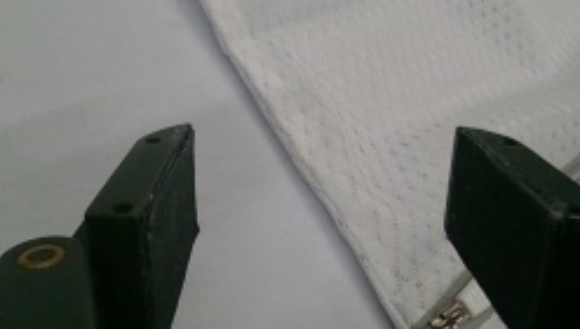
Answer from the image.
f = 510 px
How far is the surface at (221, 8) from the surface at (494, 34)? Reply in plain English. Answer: Measured in 3D, the distance from the surface at (221, 8) to the surface at (494, 34) is 12.8 cm.
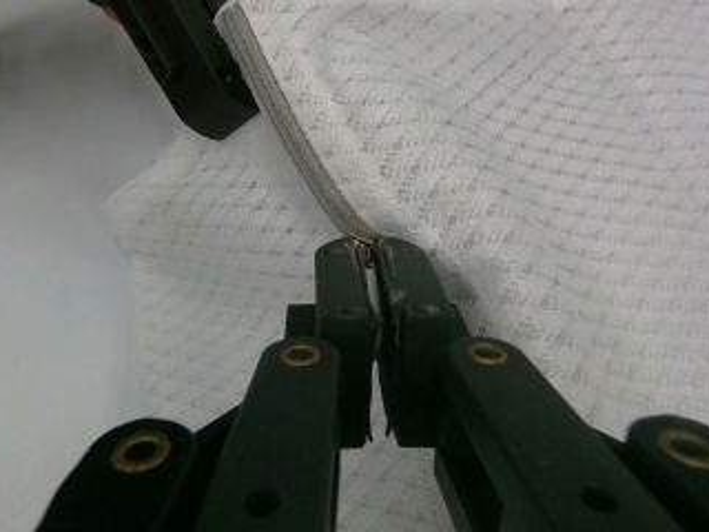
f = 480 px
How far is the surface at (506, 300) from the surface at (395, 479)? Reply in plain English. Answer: Measured in 3D, the distance from the surface at (506, 300) to the surface at (395, 479) is 4.6 cm.
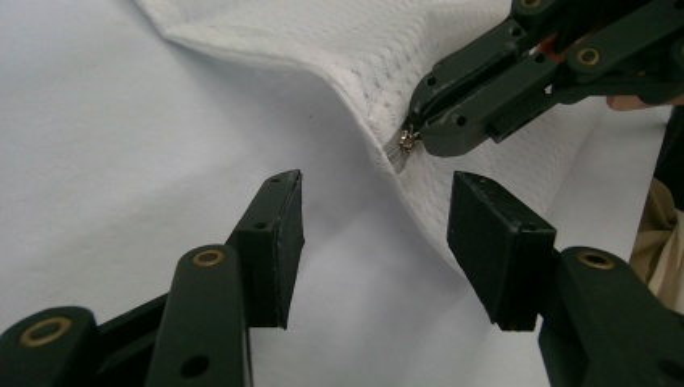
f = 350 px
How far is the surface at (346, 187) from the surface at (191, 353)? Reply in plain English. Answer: Measured in 3D, the distance from the surface at (346, 187) to the surface at (191, 353) is 10.3 cm.
